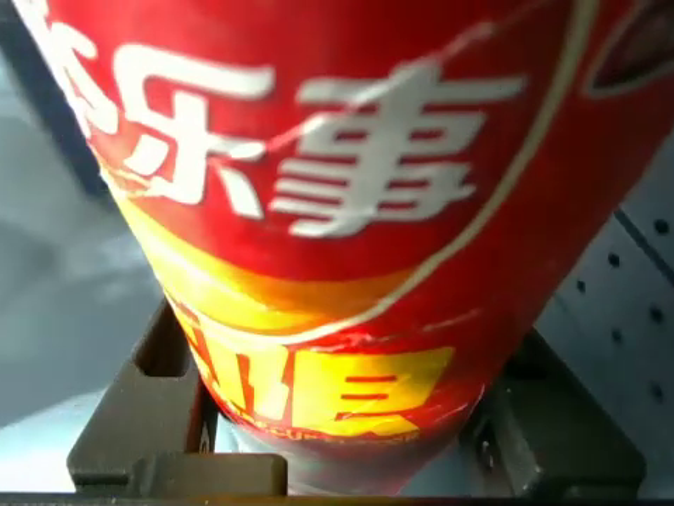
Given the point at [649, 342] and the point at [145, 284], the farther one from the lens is the point at [145, 284].
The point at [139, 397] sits 0.08 metres from the camera.
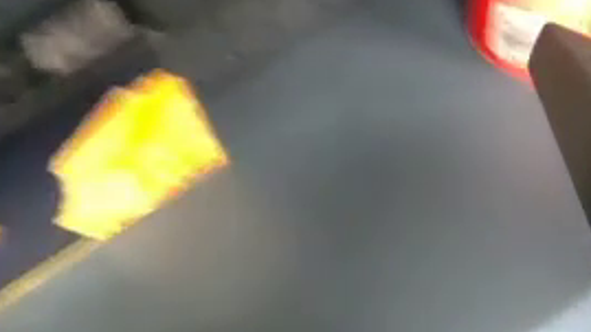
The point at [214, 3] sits 0.30 metres from the camera.
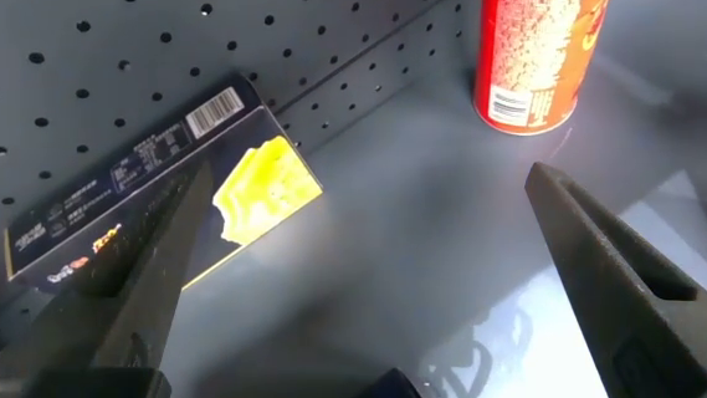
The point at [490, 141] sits 0.28 metres from the camera.
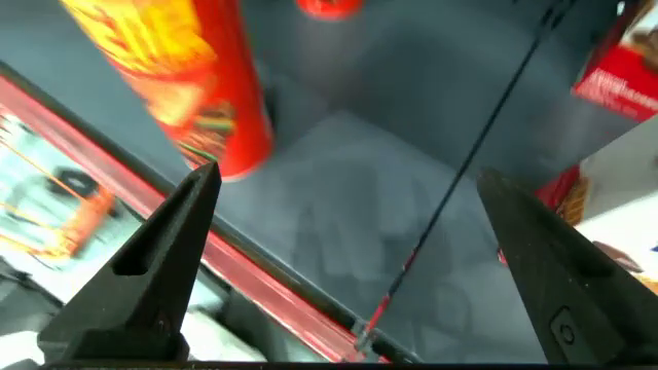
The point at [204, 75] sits 0.15 metres from the camera.
